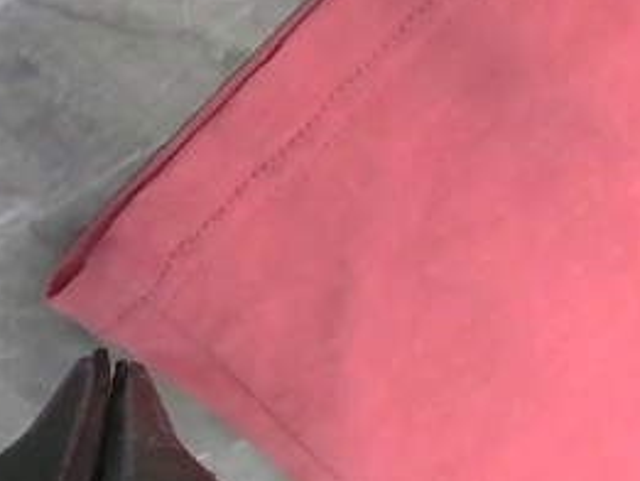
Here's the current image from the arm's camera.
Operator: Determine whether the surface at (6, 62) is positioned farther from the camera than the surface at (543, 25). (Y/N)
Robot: N
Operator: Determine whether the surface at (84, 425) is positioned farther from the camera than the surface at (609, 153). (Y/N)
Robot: N
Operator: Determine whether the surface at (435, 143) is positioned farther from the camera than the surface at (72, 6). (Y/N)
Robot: Y
